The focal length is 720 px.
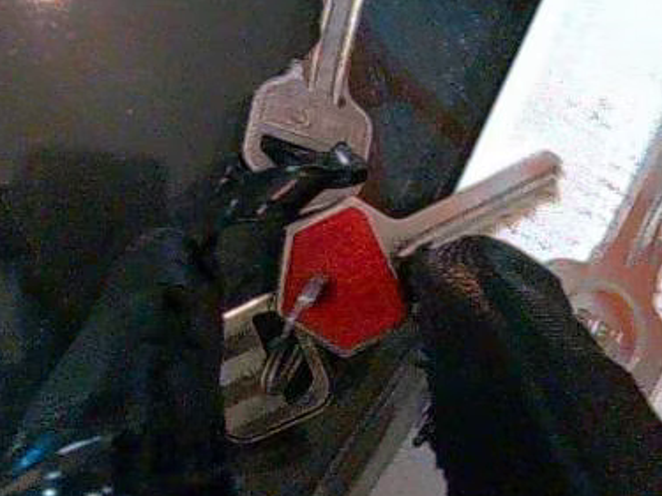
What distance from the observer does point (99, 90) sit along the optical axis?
4.19 inches

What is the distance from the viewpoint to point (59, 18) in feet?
0.344

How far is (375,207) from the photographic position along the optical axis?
117mm

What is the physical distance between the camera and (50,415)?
6.4 centimetres

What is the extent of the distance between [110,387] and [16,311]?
0.154ft

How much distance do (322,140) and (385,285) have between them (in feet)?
0.081

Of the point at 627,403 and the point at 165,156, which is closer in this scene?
the point at 627,403

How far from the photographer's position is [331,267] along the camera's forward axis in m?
0.106

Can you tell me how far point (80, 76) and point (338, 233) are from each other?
0.153 ft

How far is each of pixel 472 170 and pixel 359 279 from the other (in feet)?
0.077

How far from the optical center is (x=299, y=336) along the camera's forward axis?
0.110 metres

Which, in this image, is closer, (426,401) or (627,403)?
(627,403)

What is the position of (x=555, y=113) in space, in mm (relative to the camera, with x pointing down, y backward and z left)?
(-21, -113, -35)

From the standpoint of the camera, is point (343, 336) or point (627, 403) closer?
point (627, 403)

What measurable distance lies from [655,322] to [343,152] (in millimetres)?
57

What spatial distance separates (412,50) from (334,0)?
2.0 centimetres

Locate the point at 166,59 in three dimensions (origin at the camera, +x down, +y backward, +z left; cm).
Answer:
(-3.0, -10.9, 2.6)

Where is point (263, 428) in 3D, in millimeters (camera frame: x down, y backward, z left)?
(27, -107, 10)

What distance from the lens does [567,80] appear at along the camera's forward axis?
114mm

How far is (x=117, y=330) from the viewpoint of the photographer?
0.232 feet

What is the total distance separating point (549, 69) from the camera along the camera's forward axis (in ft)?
0.370
